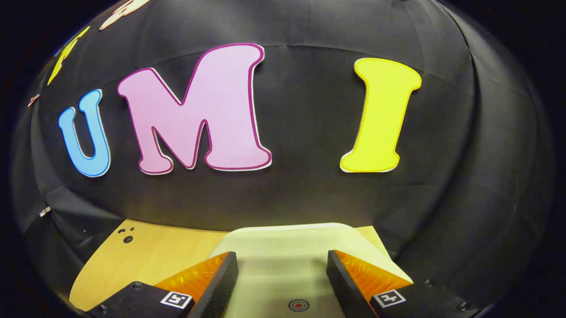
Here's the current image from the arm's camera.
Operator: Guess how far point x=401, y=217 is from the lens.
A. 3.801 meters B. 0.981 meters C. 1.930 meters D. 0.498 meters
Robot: D.
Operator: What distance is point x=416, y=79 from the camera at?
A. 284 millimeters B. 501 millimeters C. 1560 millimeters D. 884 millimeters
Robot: A.
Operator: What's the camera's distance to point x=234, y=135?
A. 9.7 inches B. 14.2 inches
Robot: B.
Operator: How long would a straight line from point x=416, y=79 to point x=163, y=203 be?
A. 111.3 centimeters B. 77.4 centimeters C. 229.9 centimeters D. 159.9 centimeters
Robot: B.
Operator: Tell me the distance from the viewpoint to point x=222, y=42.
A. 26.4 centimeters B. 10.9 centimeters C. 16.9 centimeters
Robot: A.
